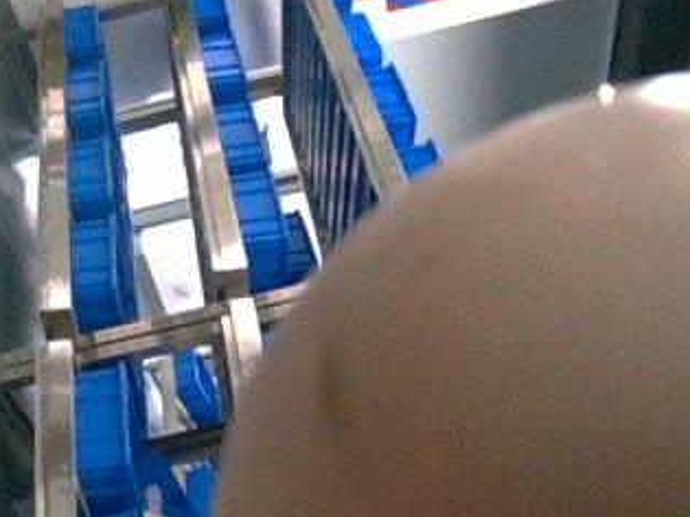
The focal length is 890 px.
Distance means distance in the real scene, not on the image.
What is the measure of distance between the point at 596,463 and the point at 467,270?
21mm

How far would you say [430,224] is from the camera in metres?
0.085

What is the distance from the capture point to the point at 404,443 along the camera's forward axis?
2.90 inches

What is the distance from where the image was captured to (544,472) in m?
0.068

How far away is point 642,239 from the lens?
0.075 m

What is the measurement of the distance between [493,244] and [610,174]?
12 mm

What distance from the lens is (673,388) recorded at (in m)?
0.068

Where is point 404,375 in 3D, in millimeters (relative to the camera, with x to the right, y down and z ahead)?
(5, 10, 77)

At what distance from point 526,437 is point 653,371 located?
0.011 meters

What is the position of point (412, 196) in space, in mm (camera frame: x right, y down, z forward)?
(7, -6, 92)

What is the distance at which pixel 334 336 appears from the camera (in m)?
0.085

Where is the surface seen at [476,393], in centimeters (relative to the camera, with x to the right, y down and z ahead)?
(1.1, 1.1, 7.2)

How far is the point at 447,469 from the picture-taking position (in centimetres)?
7.0

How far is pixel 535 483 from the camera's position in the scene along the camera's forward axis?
0.068 metres

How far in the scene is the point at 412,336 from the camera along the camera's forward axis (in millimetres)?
78
